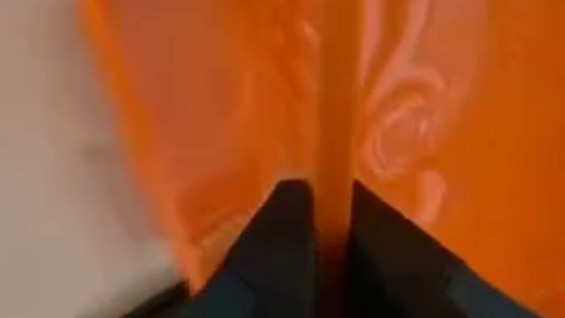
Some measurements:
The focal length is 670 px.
more remote of the spot at (291, 271) and the orange basket at pixel (178, 112) ... orange basket at pixel (178, 112)
depth at the spot at (271, 290) (centimetres) ... 7.2
the orange basket at pixel (178, 112) to the spot at (234, 11) straight line (centimetres) ... 5.3
